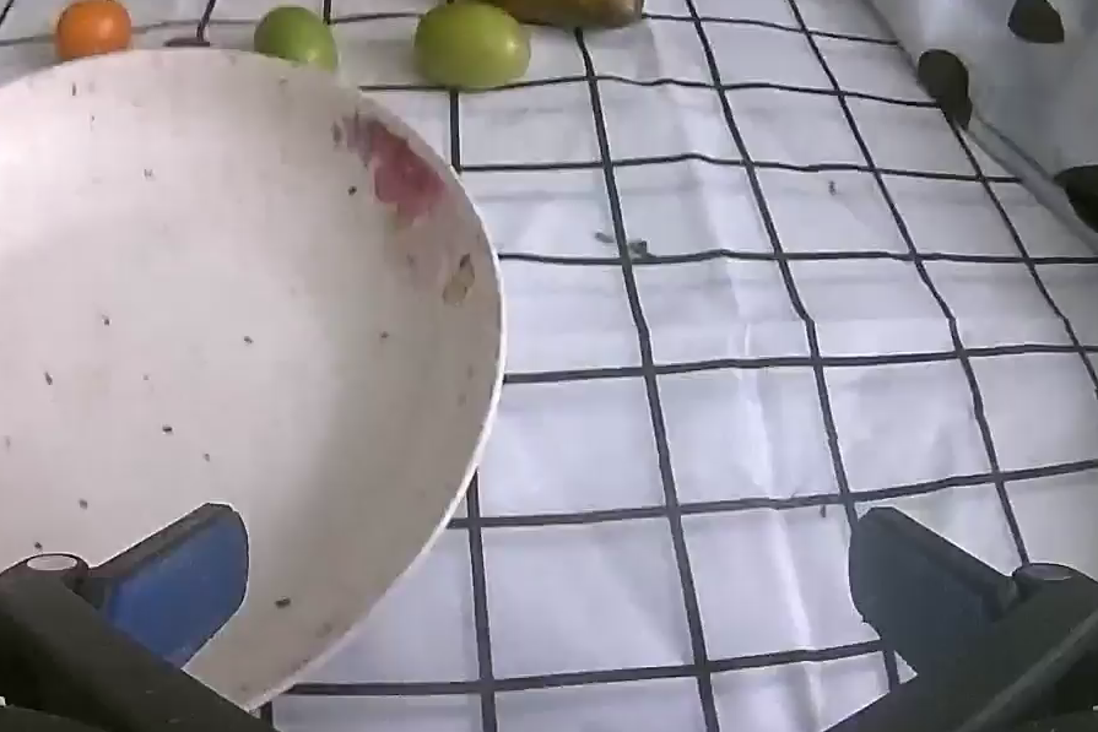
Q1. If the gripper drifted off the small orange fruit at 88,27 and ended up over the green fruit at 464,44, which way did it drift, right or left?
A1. right

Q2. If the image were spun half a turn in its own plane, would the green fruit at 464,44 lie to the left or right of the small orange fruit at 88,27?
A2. left

